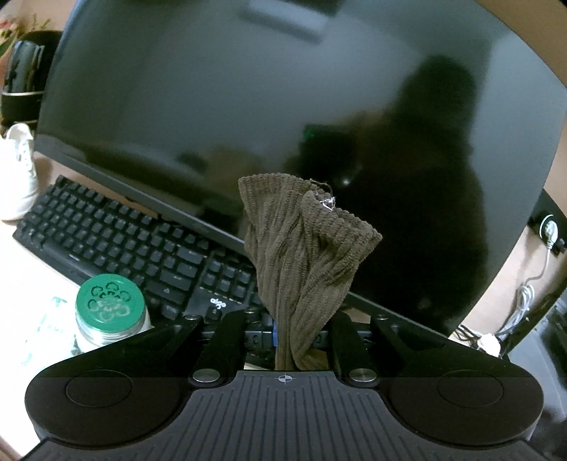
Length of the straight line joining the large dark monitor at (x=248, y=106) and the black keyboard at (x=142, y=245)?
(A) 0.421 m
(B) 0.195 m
B

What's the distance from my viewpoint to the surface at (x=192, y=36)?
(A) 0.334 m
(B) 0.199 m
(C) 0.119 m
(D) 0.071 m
B

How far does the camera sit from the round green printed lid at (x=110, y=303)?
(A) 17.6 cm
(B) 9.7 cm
A

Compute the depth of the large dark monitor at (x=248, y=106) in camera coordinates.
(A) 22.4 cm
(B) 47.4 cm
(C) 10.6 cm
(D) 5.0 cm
A

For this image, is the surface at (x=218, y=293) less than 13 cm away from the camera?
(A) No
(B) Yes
A

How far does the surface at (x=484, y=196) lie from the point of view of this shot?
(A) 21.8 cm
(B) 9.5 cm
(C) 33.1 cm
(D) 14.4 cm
A

